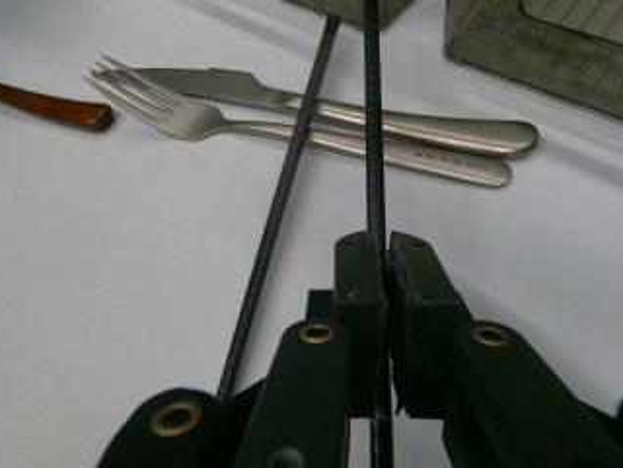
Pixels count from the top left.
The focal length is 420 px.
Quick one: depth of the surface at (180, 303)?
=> 16 centimetres
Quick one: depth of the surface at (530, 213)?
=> 15 centimetres
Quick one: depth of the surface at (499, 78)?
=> 19 centimetres
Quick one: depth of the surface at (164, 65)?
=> 24 centimetres
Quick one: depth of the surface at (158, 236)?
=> 18 centimetres
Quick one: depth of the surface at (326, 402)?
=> 5 centimetres
